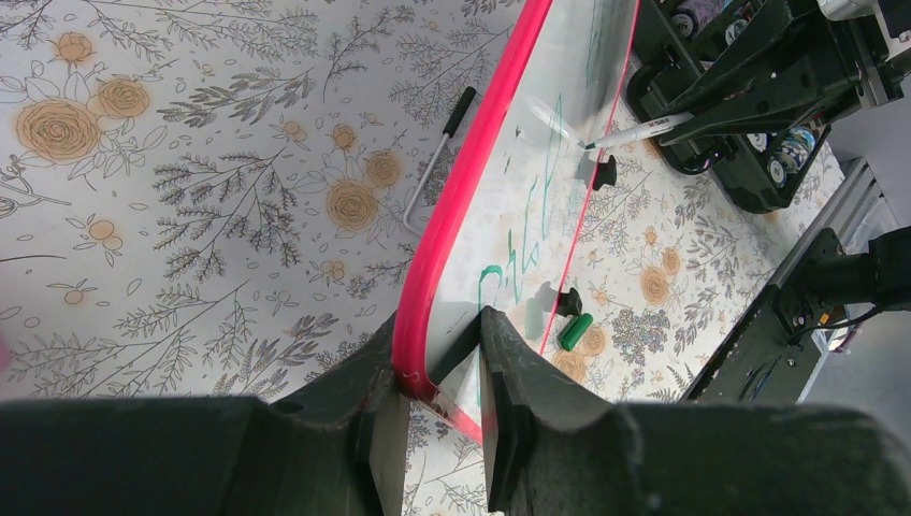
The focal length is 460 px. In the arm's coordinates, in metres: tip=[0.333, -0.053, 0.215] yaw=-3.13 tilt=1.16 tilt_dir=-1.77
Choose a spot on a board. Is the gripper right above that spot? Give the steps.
Board: pixel (494, 249)
Where the gripper would land: (451, 321)
Error right in the image ≈ 0.005 m
Error up in the image ≈ 0.020 m
Image right, in the arm's axes = (cos(yaw), sin(yaw)) = (cos(-3.13), sin(-3.13)) = (-1.000, -0.012)
Image up, in the arm's axes = (-sin(yaw), cos(yaw)) = (0.012, -1.000)
Move = error right * image right + error up * image up = 0.005 * (-1.000, -0.012) + 0.020 * (0.012, -1.000) = (-0.005, -0.020) m
Target = tip + move = (0.333, -0.053) + (-0.005, -0.020) = (0.328, -0.073) m
Distance to move = sqrt((-0.005)^2 + (-0.020)^2) = 0.021 m
Lined up (within 0.02 m)? 0.021 >= 0.02, so no
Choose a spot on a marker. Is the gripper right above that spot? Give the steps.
Marker: pixel (655, 128)
Where the gripper would land: (451, 321)
Error right in the image ≈ 0.178 m
Error up in the image ≈ 0.145 m
Image right, in the arm's axes = (cos(yaw), sin(yaw)) = (cos(-3.13), sin(-3.13)) = (-1.000, -0.012)
Image up, in the arm's axes = (-sin(yaw), cos(yaw)) = (0.012, -1.000)
Move = error right * image right + error up * image up = 0.178 * (-1.000, -0.012) + 0.145 * (0.012, -1.000) = (-0.176, -0.147) m
Target = tip + move = (0.333, -0.053) + (-0.176, -0.147) = (0.157, -0.200) m
Distance to move = sqrt((-0.176)^2 + (-0.147)^2) = 0.229 m
Lined up (within 0.02 m)? 0.229 >= 0.02, so no
